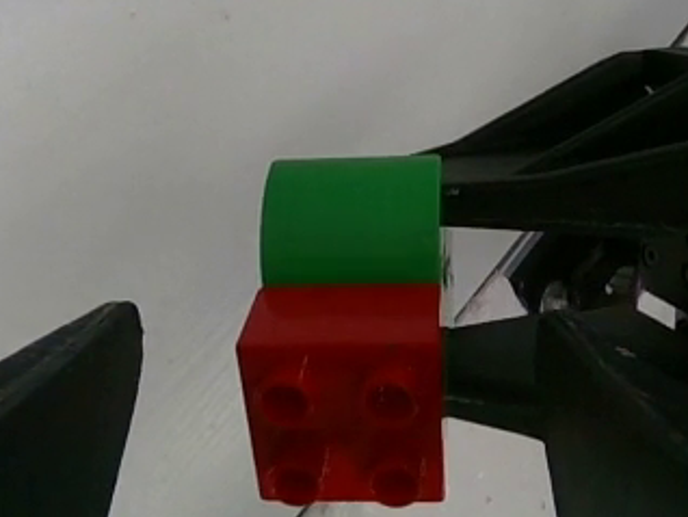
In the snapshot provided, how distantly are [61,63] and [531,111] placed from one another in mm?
208

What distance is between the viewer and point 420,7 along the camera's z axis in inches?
16.89

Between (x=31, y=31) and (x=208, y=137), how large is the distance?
3.37 inches

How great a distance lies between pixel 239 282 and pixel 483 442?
0.710 feet

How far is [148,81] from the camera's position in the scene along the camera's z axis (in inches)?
13.61

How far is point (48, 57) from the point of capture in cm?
31.9

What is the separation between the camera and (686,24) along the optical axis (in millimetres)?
589

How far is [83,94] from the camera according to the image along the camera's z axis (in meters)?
0.330

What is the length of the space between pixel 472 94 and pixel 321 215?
339 mm

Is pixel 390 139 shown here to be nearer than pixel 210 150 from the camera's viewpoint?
No

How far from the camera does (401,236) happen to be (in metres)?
0.143

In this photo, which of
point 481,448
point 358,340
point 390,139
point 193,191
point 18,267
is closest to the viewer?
point 358,340

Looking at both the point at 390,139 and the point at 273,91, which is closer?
the point at 273,91

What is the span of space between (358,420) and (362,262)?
2.7 centimetres

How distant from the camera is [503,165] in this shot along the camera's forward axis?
0.167 m

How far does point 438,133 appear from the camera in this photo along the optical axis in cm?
45.3

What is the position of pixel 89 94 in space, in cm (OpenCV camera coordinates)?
(-9.9, -6.4, 33.1)

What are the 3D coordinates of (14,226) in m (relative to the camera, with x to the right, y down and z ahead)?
(-0.125, -0.012, 0.323)

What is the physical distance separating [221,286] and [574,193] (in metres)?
0.257

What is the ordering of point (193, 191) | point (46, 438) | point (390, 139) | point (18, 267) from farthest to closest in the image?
point (390, 139) > point (193, 191) > point (18, 267) > point (46, 438)

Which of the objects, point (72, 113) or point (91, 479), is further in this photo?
point (72, 113)

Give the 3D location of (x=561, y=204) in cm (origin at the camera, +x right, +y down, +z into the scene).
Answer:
(3.9, -1.0, 15.2)

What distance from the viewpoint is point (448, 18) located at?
0.442m
